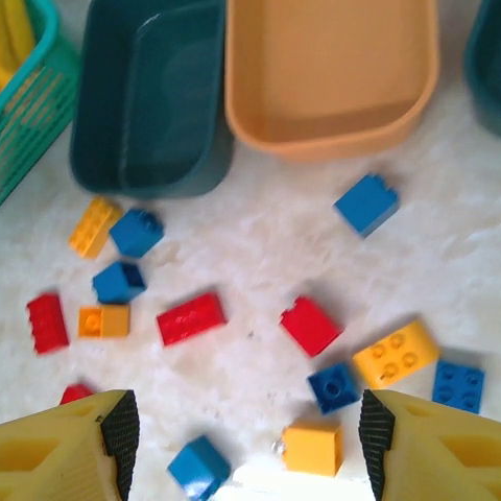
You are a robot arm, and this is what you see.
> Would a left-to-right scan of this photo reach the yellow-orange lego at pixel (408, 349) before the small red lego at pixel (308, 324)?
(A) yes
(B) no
(B) no
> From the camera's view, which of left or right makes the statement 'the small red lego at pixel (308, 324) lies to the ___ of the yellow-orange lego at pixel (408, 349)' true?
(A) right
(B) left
(B) left
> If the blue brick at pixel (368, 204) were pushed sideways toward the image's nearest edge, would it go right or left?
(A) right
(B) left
(A) right
